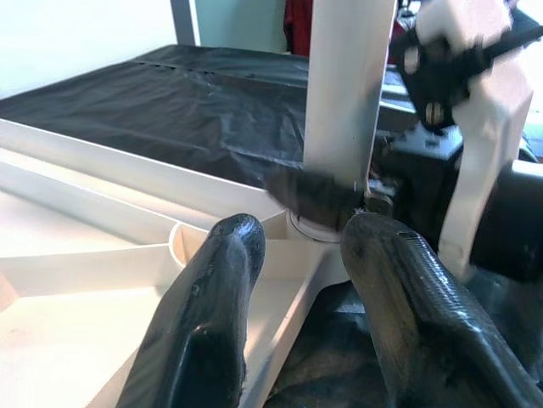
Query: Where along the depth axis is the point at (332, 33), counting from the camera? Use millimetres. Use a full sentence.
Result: The distance from the camera to the point at (332, 33) is 144 mm.
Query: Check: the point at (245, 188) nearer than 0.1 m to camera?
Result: nope
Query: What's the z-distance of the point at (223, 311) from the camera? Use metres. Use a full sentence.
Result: The estimated depth of the point at (223, 311) from the camera is 0.061 m.
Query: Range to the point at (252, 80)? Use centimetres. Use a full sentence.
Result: Seen from the camera, the point at (252, 80) lies at a depth of 59.4 cm.
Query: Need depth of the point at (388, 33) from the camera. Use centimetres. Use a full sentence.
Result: The point at (388, 33) lies at roughly 14.0 cm from the camera.
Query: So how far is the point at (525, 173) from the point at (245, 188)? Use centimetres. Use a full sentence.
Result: Taking depth into account, the point at (525, 173) and the point at (245, 188) are 15.4 cm apart.
